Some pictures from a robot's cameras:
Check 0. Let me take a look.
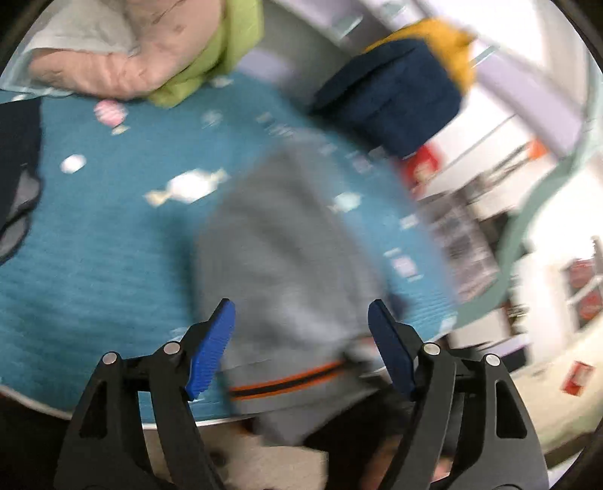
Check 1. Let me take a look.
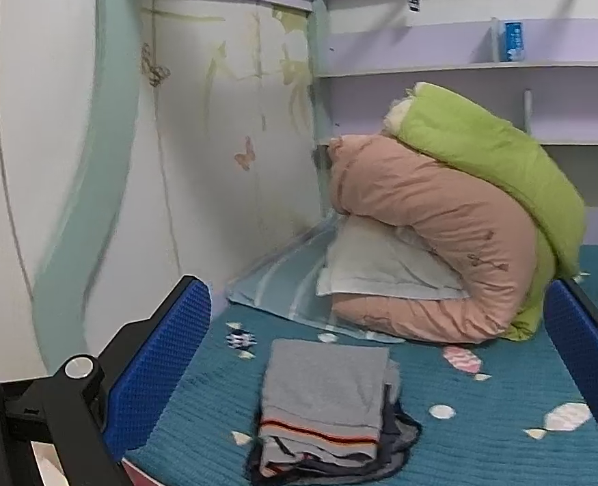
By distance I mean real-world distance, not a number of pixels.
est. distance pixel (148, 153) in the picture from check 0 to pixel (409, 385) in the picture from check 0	46.7 cm
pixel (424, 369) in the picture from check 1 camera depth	83.2 cm
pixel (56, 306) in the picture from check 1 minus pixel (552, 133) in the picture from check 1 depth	-40.7 cm
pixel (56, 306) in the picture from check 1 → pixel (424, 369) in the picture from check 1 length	73.3 cm
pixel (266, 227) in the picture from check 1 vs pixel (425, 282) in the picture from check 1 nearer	pixel (425, 282) in the picture from check 1
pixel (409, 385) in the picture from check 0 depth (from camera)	6.5 cm
